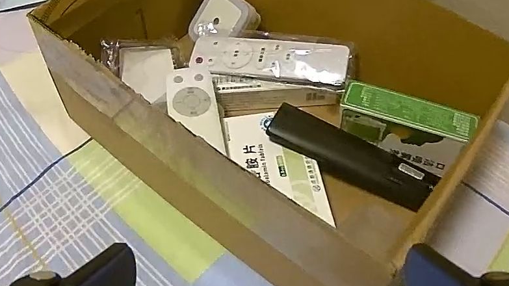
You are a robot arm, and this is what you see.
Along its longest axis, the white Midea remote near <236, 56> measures 0.145 m.
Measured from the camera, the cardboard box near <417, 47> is 0.391 m away.
